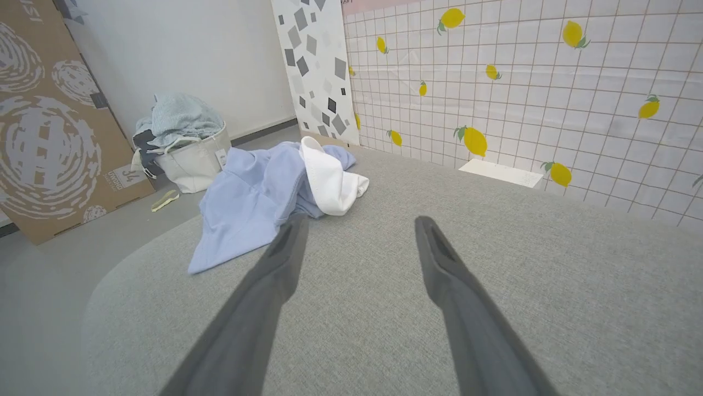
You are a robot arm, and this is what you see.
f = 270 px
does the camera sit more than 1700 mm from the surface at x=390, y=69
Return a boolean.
false
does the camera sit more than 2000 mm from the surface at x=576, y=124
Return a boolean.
false
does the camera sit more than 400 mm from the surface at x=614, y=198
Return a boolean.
true
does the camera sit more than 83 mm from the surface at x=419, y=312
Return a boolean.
true
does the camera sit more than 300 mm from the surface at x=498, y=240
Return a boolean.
false
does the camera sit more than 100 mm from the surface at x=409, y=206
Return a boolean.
true
